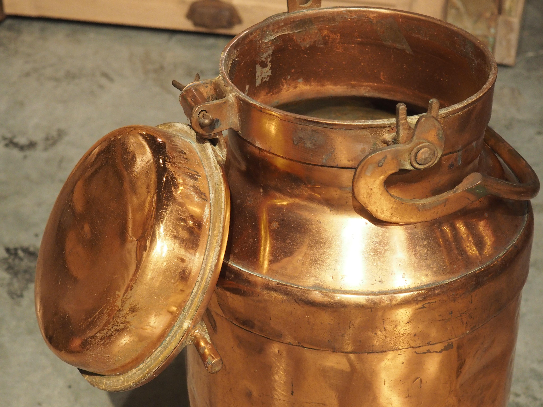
**Can you tell how far the can mouth opening at (355,63) is from the camera?**
~97.4 cm

**Which is larger in absolute terms, the domed lid at (133,253) or the can mouth opening at (355,63)?**
The can mouth opening

